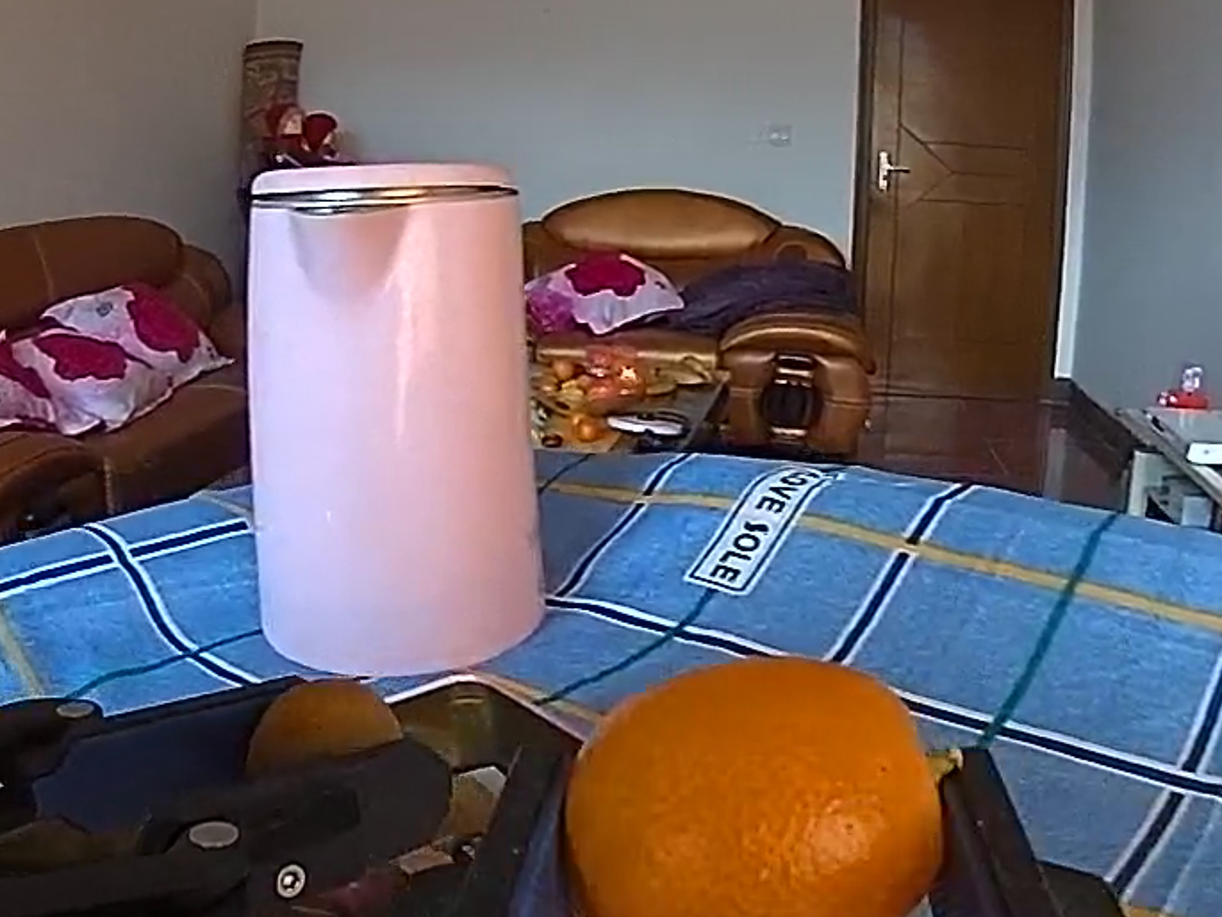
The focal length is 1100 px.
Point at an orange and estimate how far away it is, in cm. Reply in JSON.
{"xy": [755, 828], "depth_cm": 9.8}
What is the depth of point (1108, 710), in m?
0.405
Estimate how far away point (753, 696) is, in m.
0.108
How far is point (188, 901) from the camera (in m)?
0.116
